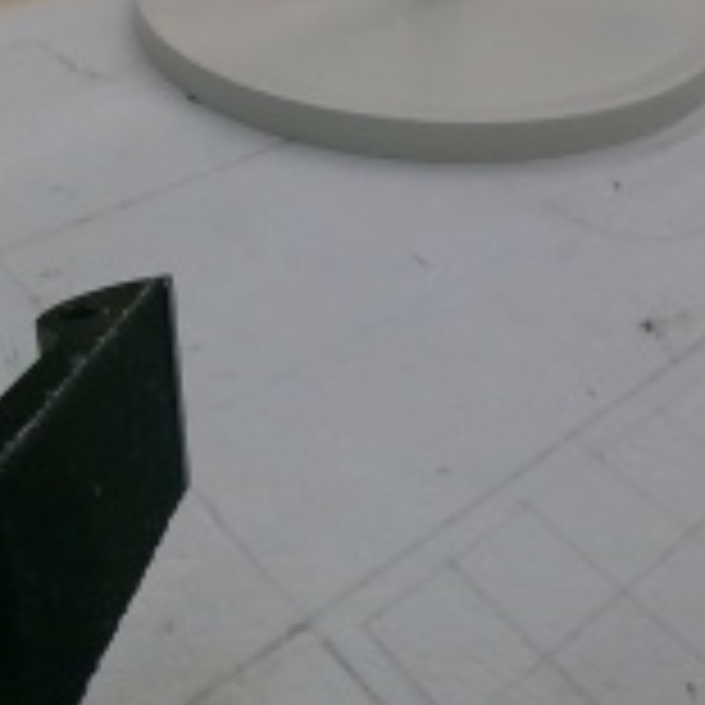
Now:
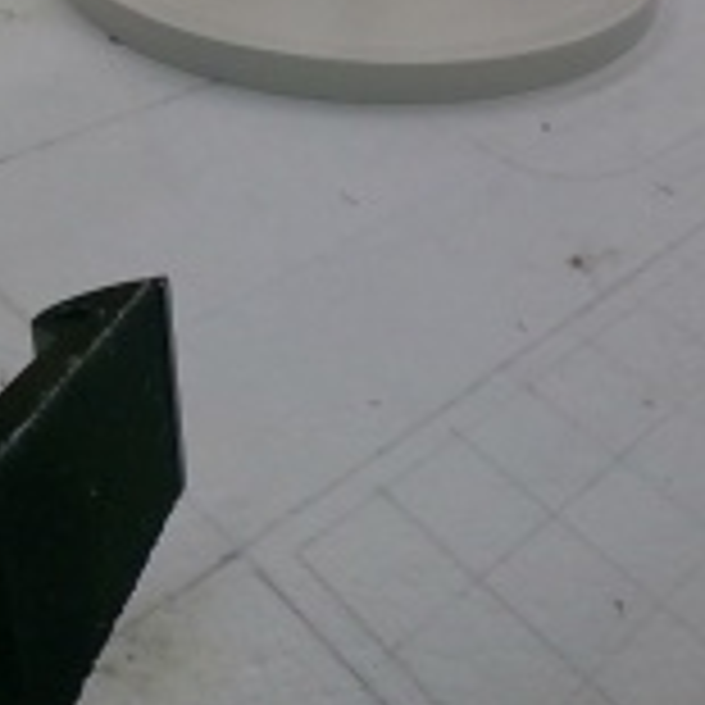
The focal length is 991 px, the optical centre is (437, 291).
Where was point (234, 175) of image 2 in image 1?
[306, 235]
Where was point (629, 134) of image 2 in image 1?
[702, 192]
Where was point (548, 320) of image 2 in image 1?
[618, 386]
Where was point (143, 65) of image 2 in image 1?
[220, 125]
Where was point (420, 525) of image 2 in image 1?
[488, 599]
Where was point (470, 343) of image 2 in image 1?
[540, 409]
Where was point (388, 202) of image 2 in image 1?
[458, 263]
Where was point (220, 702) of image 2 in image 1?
out of view
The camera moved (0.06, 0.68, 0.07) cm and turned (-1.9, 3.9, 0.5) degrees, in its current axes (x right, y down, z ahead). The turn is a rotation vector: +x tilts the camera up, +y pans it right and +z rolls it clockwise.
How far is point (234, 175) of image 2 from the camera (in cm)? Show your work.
Same point in image 1: (306, 235)
Lens distortion: small
Corrected for the turn = (306, 235) rotated by (1.9, -3.9, -0.5) degrees = (236, 203)
Disparity in y = 203 - 175 = 28 px
Pixels from centre = 203 - 291 = -88 px
Depth = (focal length × move down - pixels from centre × move ahead) / disparity = (991 × 0.68 - (-88) × 0.07) / 28 = (673.88 - (-6.16)) / 28 = 680.04 / 28 = 24.3 cm
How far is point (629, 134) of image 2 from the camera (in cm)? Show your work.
Same point in image 1: (702, 192)
Lens distortion: small
Corrected for the turn = (702, 192) rotated by (1.9, -3.9, -0.5) degrees = (631, 158)
Disparity in y = 158 - 134 = 24 px
Pixels from centre = 158 - 291 = -133 px
Depth = (focal length × move down - pixels from centre × move ahead) / disparity = (991 × 0.68 - (-133) × 0.07) / 24 = (673.88 - (-9.31)) / 24 = 683.19 / 24 = 28.5 cm
